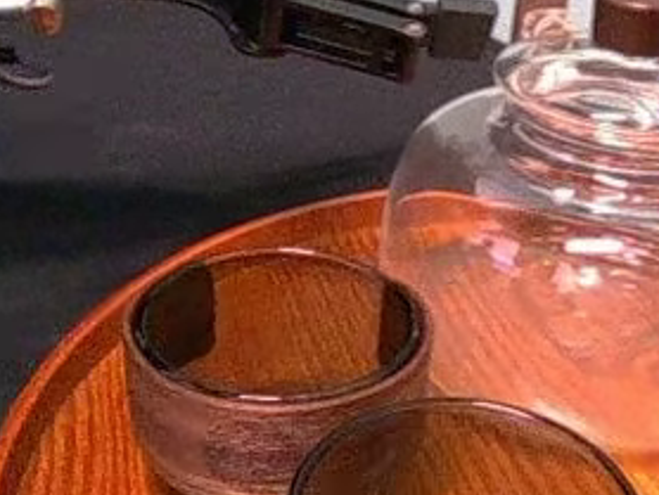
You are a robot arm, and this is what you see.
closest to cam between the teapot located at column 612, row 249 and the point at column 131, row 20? The teapot located at column 612, row 249
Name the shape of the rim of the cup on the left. Round
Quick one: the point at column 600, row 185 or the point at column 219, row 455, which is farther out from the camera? The point at column 600, row 185
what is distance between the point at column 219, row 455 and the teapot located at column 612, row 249 ~11.4 centimetres
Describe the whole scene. A round, orange-brown wooden tray holds a clear, rounded glass vessel and two dark, see-through cups, one of them cut off by the bottom edge. Behind the tray is a dark grey surface, with black mechanical parts at the top of the photo.
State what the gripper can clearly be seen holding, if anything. No object can clearly be seen in the gripper's grasp.
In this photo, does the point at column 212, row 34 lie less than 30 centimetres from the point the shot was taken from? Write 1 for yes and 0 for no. 0
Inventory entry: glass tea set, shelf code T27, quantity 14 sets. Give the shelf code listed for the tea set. T27
